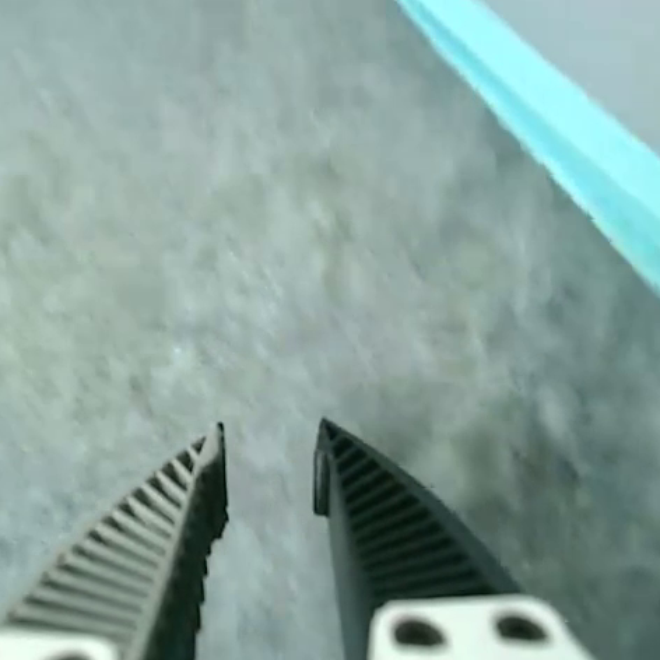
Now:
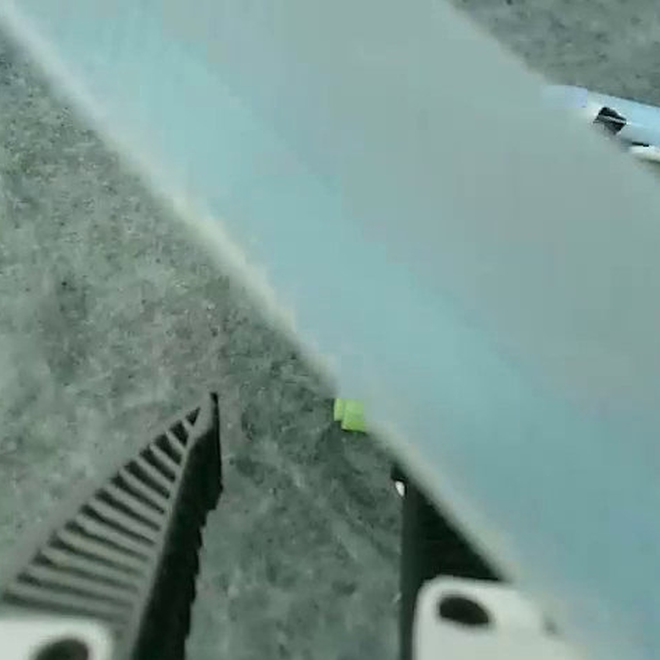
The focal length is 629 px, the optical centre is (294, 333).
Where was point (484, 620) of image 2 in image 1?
on the gripper
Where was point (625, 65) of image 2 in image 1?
out of view
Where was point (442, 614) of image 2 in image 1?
on the gripper
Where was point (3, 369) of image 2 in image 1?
[443, 148]
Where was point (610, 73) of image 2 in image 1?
out of view
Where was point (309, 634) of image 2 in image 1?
out of view
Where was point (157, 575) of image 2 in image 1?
on the gripper
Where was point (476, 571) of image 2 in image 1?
on the gripper
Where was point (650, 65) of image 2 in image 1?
out of view
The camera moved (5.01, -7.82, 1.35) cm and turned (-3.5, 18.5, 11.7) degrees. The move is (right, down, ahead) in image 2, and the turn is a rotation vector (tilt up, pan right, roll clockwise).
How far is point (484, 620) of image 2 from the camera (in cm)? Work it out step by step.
In image 1: it moves with the camera, so can't triangulate
Depth: about 7.4 cm
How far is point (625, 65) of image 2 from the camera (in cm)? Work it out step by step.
In image 1: out of view, so can't triangulate
Depth: about 19.3 cm
